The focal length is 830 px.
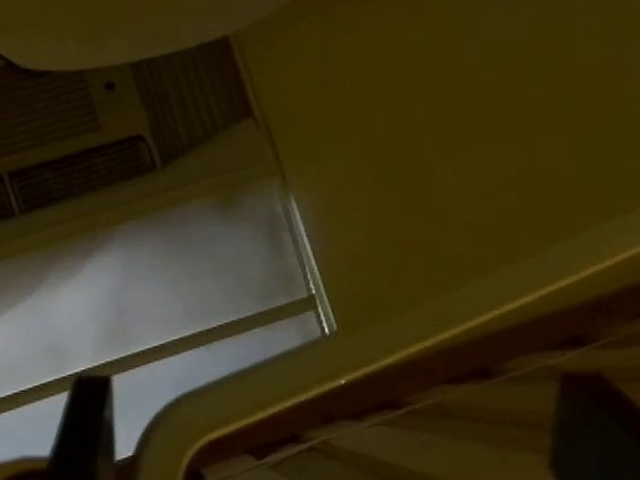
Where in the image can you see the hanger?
[464, 319]

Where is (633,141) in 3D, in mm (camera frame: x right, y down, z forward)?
(480, -150, 1398)

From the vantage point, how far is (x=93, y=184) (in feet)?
3.90

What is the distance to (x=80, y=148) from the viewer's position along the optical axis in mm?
1190

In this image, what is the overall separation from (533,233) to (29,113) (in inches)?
30.76

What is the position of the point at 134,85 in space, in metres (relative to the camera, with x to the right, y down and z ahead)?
(-0.275, -0.230, 1.216)

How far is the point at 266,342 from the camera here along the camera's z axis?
1228mm

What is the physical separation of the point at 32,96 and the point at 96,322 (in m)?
0.34

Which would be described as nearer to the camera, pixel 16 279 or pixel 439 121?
pixel 16 279

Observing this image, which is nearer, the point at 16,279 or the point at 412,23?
the point at 16,279

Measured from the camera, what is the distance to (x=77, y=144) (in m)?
1.19

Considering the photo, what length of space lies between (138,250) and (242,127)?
242 millimetres

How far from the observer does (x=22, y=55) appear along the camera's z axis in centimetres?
73.6

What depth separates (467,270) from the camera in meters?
1.31

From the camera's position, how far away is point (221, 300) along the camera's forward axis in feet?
4.00

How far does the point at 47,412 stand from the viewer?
1.15m

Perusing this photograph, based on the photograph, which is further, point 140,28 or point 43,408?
point 43,408

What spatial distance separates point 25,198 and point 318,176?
17.27 inches
